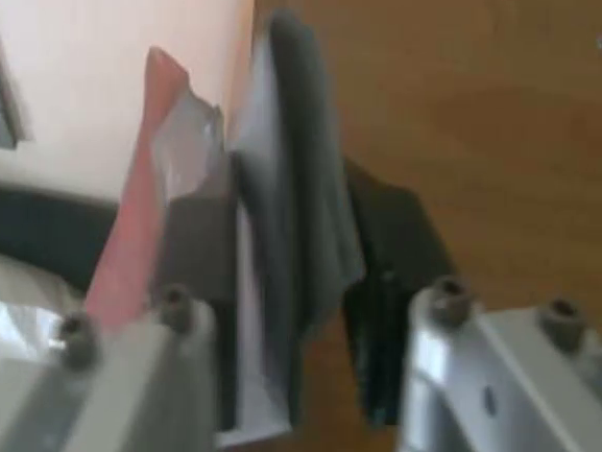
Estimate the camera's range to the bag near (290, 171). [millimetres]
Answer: About 111 mm.
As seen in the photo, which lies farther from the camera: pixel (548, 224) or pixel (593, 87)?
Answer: I think pixel (593, 87).
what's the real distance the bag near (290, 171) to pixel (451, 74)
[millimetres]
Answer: My estimate is 126 mm.
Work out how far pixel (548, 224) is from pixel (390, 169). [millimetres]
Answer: The distance is about 60 mm.
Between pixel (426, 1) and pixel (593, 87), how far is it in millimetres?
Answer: Close to 75 mm.
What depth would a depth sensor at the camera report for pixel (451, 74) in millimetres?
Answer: Close to 213 mm.
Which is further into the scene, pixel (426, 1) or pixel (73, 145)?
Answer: The more distant is pixel (73, 145).
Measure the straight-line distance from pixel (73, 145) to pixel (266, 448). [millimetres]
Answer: Best guess: 514 mm.
